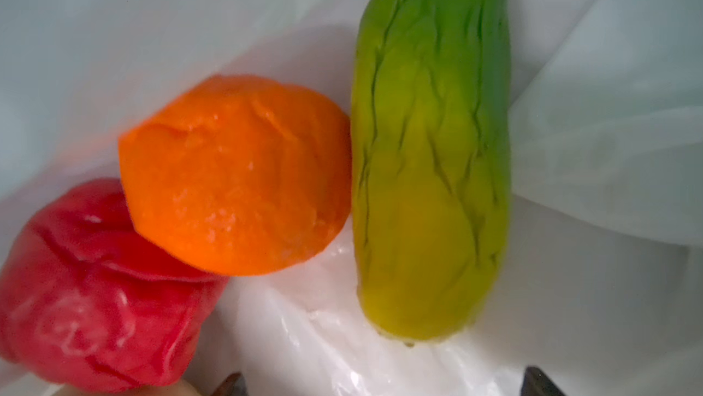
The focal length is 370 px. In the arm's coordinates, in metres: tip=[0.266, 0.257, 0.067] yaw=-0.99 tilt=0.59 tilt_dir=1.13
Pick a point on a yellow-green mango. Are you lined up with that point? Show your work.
Yellow-green mango: pixel (430, 130)
Spot straight below the gripper: (420, 317)
Error right in the picture ≈ 0.014 m
Error up in the picture ≈ 0.061 m
Picture right, in the arm's axes = (cos(yaw), sin(yaw)) = (cos(-0.99), sin(-0.99)) = (0.549, -0.836)
Picture up, in the arm's axes = (-sin(yaw), cos(yaw)) = (0.836, 0.549)
Move = error right × picture right + error up × picture up = 0.014 × (0.549, -0.836) + 0.061 × (0.836, 0.549) = (0.059, 0.022) m
Target = tip + move = (0.266, 0.257) + (0.059, 0.022) = (0.325, 0.279) m
Length of the move = √(0.059² + 0.022²) = 0.063 m
Lined up (within 0.02 m)? 0.063 ≥ 0.02, so no
